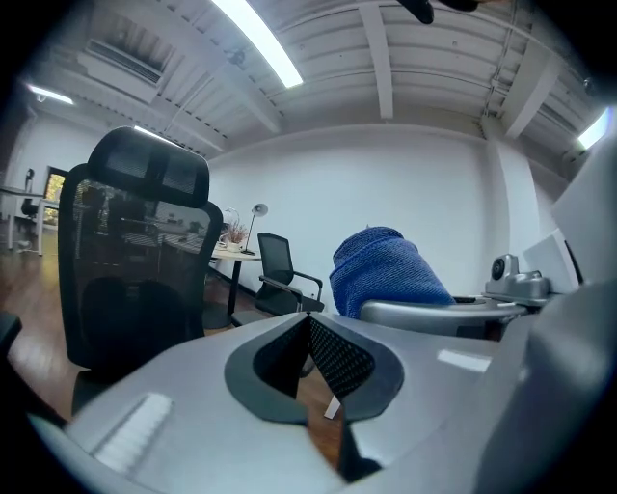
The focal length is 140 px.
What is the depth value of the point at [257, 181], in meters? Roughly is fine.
Its depth is about 2.31 m.
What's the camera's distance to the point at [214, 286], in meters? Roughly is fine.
Around 2.03 m.
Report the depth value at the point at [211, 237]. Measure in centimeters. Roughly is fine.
44 cm.
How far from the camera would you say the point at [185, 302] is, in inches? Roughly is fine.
Roughly 14 in.
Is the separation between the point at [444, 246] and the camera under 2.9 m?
Yep.
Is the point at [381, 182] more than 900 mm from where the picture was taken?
Yep.
